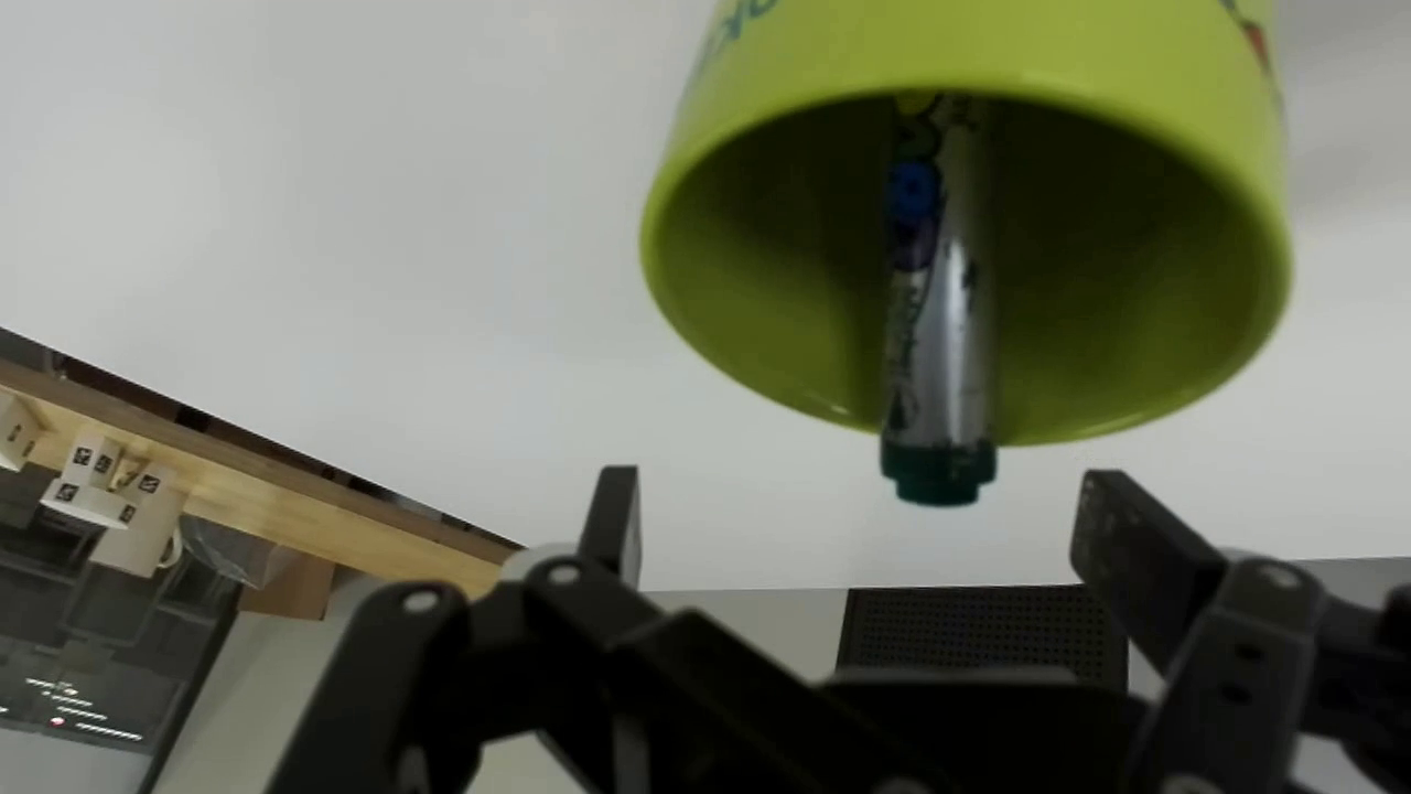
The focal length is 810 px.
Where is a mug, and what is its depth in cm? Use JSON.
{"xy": [1143, 271], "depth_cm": 13.2}
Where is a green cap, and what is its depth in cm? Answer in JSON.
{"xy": [938, 472], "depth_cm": 13.4}
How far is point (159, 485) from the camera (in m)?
1.11
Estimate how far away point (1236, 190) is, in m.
0.09
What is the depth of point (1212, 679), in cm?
8.7
